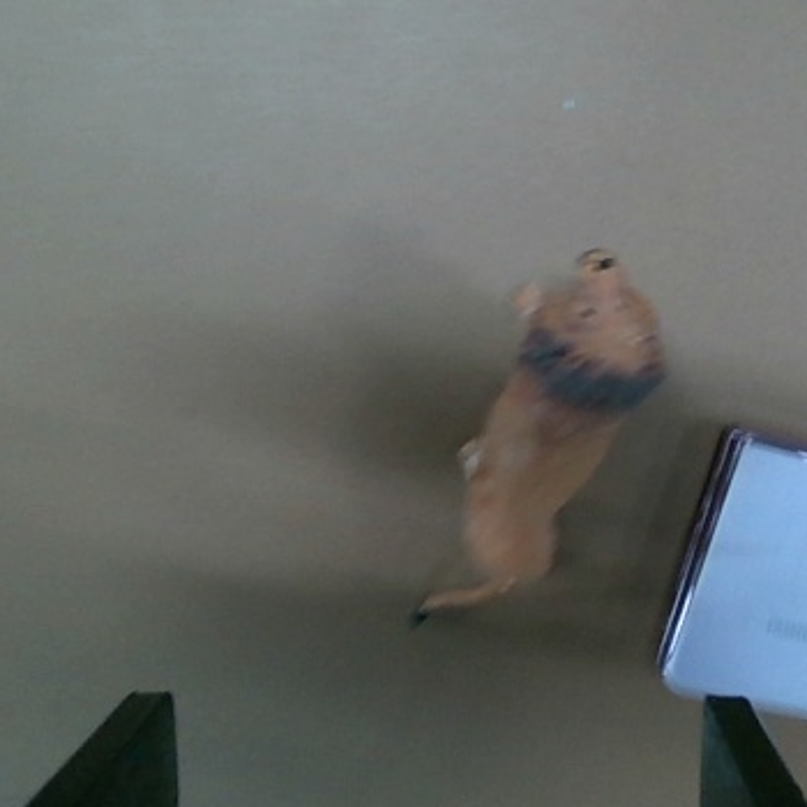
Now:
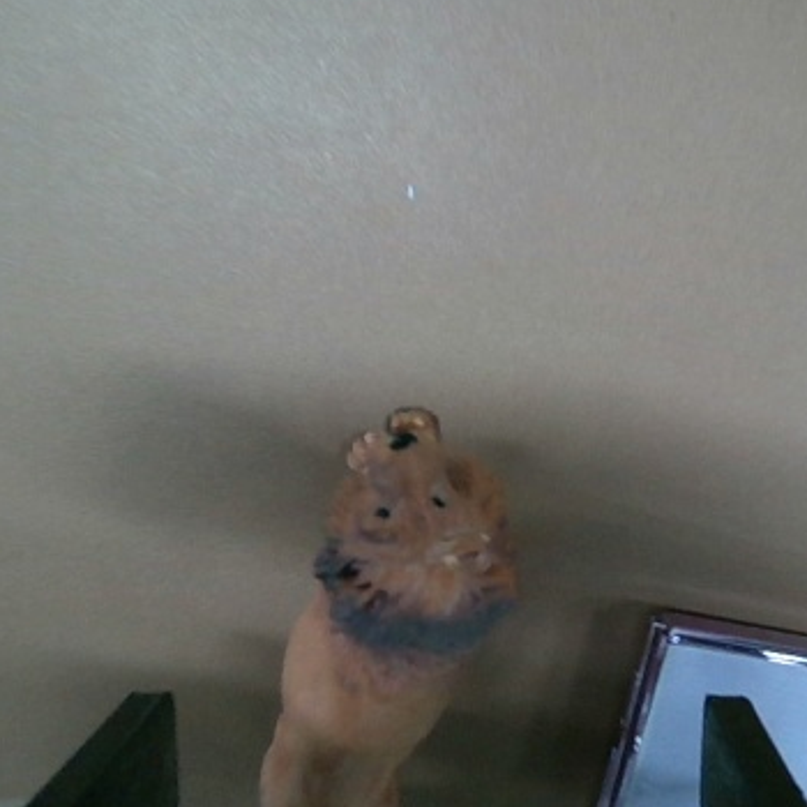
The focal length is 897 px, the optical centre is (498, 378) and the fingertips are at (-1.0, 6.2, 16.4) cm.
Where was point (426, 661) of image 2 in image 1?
[608, 415]
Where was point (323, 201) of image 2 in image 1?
[502, 109]
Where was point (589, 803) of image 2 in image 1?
[674, 568]
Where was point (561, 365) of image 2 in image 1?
[672, 238]
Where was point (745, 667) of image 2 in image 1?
[796, 467]
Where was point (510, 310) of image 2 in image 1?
[637, 195]
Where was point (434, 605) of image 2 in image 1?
[625, 367]
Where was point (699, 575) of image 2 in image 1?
[762, 405]
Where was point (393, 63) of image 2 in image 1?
[559, 5]
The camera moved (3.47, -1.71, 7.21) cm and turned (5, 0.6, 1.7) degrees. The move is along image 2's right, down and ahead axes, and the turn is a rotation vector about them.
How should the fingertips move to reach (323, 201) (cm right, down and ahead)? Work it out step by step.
Same point in image 1: (502, 109)
Lens distortion: small
Without the rotation = (502, 109) rotated by (-5, -0.6, -1.7) degrees = (486, 192)
Disparity in x = 486 - 323 = 163 px
Pixels from centre = 486 - 498 = -12 px
Depth = (focal length * move right - pixels from centre * move ahead) / disparity = (897 * 3.47 - (-12) * 7.21) / 163 = (3112.59 - (-86.52)) / 163 = 3199.11 / 163 = 19.6 cm
Right of the camera = (x - centre x) * depth / focal length = (323 - 498) * 19.6 / 897 = -3.8 cm
Down from the camera = (y - centre y) * depth / focal length = (201 - 378) * 19.6 / 897 = -3.9 cm
From the fingertips = (right, down, depth) - fingertips = (-3.8, -3.9, 19.6) - (-1.0, 6.2, 16.4) = (-2.8, -10.1, 3.2) cm
Between the fingers? no
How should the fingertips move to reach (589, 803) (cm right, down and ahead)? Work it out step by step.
Same point in image 1: (674, 568)
Lens distortion: small
Without the rotation = (674, 568) rotated by (-5, -0.6, -1.7) degrees = (675, 646)
Disparity in y = 646 - 803 = -157 px
Pixels from centre = 646 - 378 = 268 px
Depth = (focal length * move down - pixels from centre * move ahead) / disparity = (897 * (-1.71) - 268 * 7.21) / (-157) = (-1533.87 - 1932.28) / (-157) = -3466.15 / (-157) = 22.1 cm
Right of the camera = (x - centre x) * depth / focal length = (589 - 498) * 22.1 / 897 = 2.2 cm
Down from the camera = (y - centre y) * depth / focal length = (803 - 378) * 22.1 / 897 = 10.5 cm
From the fingertips = (right, down, depth) - fingertips = (2.2, 10.5, 22.1) - (-1.0, 6.2, 16.4) = (3.2, 4.3, 5.7) cm
Between the fingers? no
